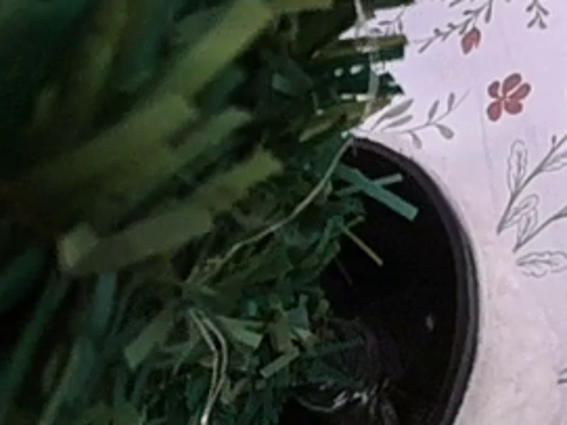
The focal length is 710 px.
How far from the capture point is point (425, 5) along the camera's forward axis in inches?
10.37

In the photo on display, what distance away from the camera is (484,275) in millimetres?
201

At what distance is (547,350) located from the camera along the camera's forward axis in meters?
0.18

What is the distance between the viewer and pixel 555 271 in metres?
0.19

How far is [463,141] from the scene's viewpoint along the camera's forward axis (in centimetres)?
22.6

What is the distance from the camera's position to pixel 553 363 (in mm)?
176

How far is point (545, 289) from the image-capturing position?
186 millimetres

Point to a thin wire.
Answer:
(293,216)

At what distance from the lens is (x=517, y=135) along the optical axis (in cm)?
21.3
